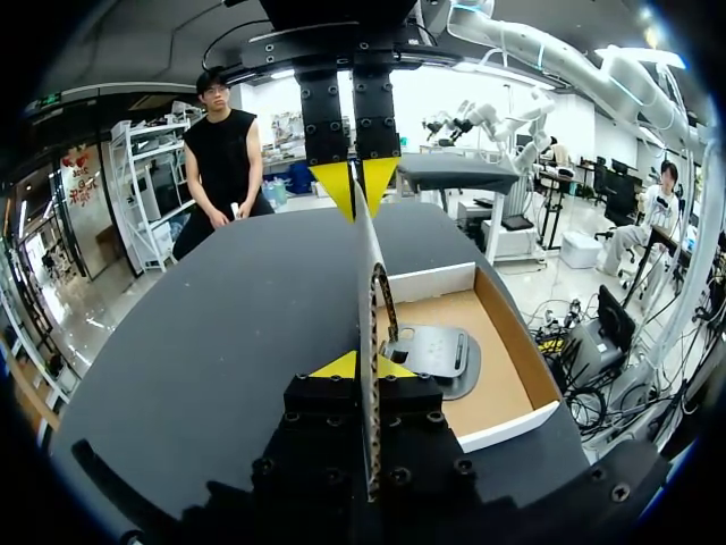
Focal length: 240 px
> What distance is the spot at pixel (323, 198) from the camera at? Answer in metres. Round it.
4.0
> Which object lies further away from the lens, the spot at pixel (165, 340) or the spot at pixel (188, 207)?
spot at pixel (188, 207)
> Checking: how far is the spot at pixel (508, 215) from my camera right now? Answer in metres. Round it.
1.7
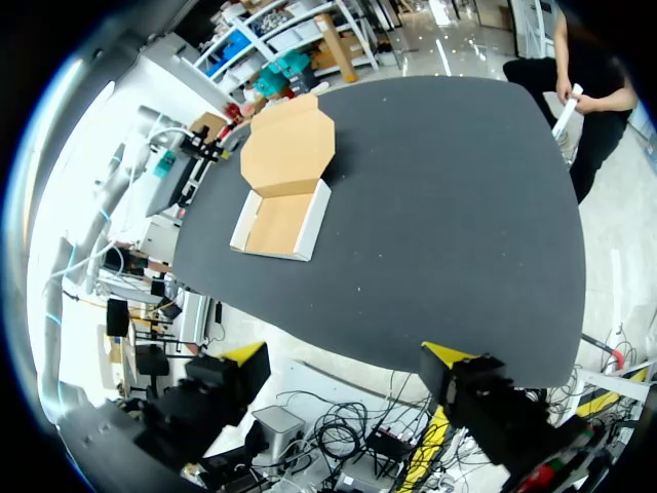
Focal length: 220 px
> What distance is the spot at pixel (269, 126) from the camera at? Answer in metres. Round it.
0.4
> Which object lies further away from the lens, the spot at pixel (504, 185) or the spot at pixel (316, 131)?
spot at pixel (316, 131)
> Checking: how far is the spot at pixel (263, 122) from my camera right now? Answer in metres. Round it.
0.4
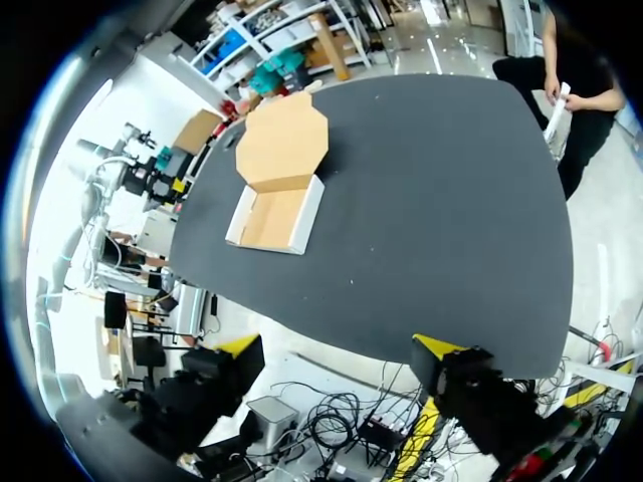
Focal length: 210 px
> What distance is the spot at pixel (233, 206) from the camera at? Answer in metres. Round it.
0.5
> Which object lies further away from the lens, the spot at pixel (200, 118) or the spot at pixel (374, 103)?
spot at pixel (200, 118)
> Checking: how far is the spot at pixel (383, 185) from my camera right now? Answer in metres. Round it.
0.3
